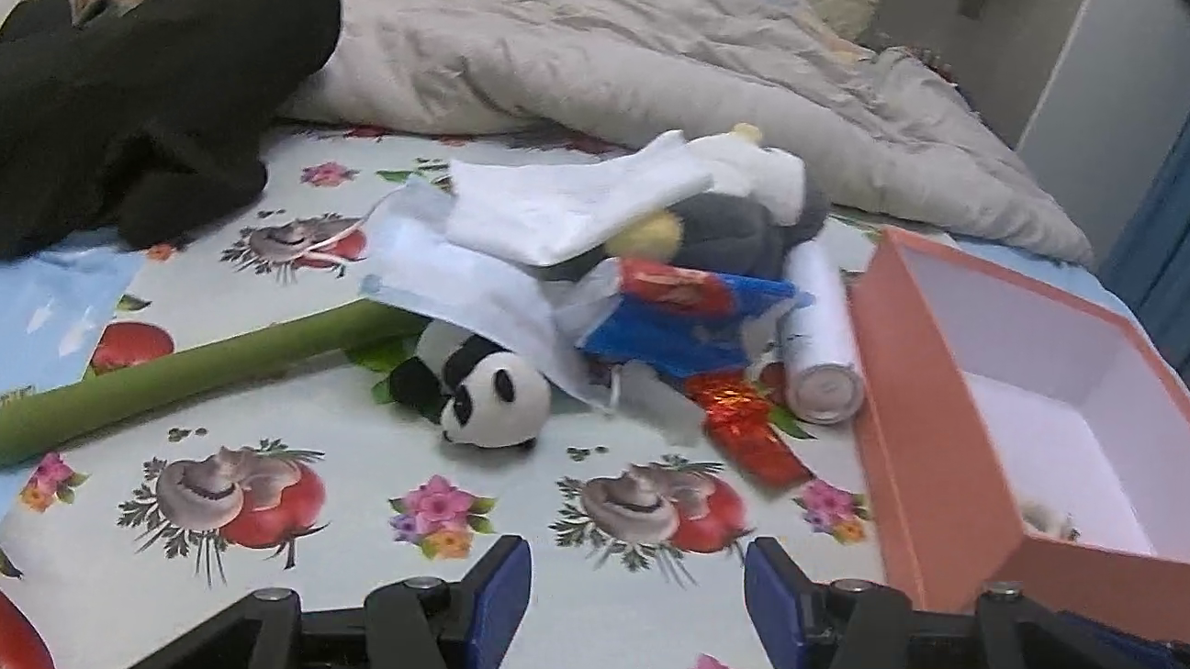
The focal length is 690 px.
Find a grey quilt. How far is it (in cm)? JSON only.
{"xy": [612, 46], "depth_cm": 78.2}
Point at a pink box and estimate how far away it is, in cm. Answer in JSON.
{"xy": [1005, 390], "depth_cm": 61.2}
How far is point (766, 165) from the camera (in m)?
0.58
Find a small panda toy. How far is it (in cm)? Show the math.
Location: (469, 385)
Edges: (444, 437), (498, 345)
Span in the image = sqrt((498 - 444)^2 + (437 - 345)^2) = 107 px
Real span: about 6.1 cm
Distance = focal length * real span / span in the image = 690 * 6.1 / 107 = 39.3 cm
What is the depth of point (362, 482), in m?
0.36
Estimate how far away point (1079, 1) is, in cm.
144.6
